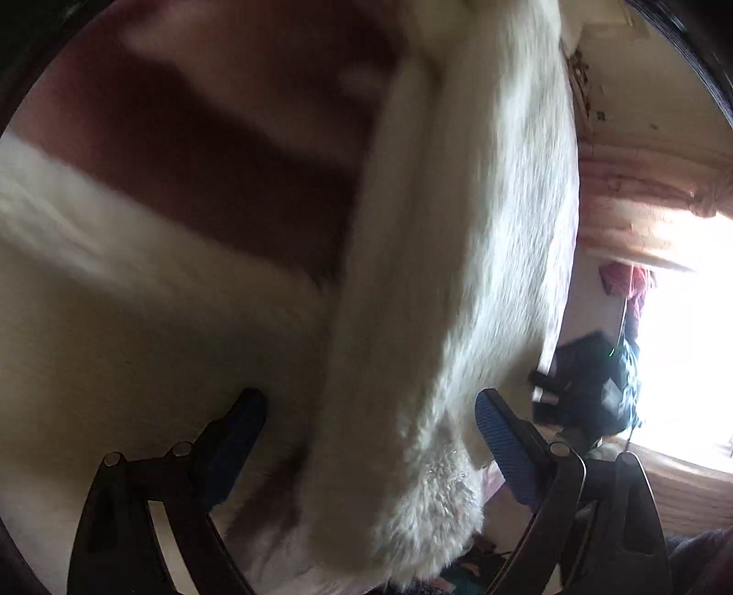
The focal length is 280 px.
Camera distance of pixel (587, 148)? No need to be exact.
Roughly 43in.
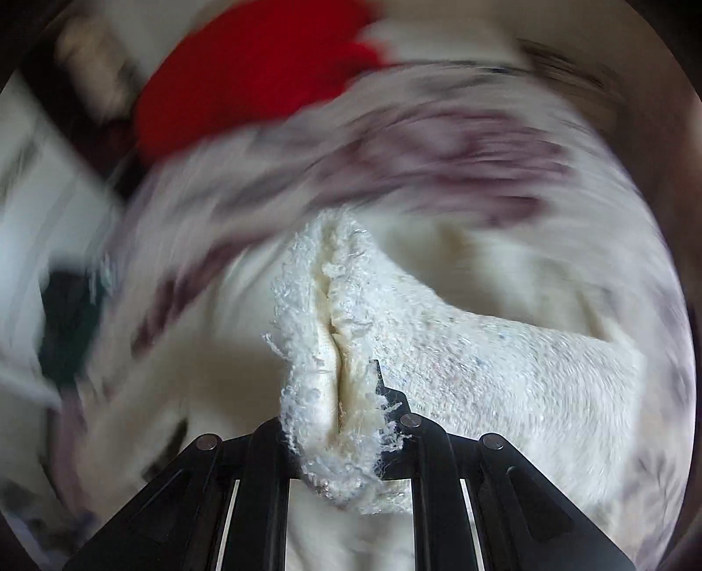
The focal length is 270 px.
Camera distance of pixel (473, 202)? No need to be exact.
Roughly 9in.
